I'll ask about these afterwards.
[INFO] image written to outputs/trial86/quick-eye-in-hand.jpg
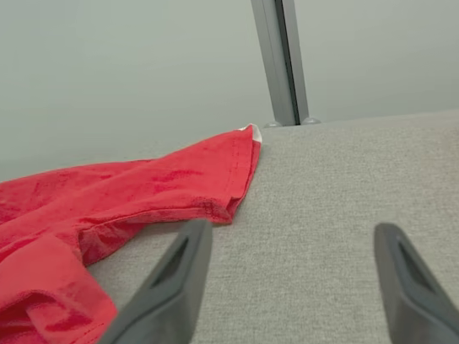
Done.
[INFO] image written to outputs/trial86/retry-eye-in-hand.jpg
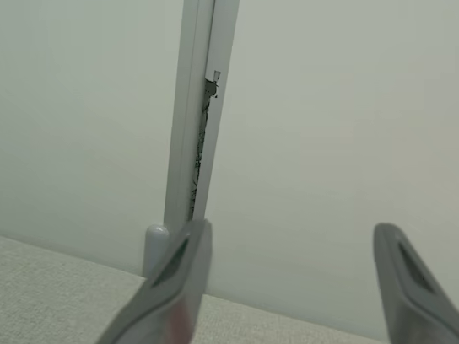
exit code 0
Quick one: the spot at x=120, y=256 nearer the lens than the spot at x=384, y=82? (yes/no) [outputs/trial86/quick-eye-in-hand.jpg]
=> Yes.
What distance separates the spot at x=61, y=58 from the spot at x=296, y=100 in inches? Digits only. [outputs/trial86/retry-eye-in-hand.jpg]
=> 12.5
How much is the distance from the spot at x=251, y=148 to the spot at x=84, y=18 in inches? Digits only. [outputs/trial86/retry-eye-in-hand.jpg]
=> 10.4
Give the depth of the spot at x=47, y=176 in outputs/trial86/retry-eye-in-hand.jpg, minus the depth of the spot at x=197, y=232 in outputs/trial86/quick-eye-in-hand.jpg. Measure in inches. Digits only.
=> 22.9
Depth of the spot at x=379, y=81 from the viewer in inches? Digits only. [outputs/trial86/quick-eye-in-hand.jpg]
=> 26.8
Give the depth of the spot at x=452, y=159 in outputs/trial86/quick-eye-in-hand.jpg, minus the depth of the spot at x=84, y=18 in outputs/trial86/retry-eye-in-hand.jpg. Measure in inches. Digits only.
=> -10.2
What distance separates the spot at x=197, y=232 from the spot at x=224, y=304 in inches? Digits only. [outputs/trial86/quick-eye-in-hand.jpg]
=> 5.9
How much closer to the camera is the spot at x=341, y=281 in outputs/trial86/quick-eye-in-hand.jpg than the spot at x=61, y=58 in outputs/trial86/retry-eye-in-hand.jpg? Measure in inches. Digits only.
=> 14.7
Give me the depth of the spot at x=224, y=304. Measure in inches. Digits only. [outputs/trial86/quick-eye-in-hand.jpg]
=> 9.4
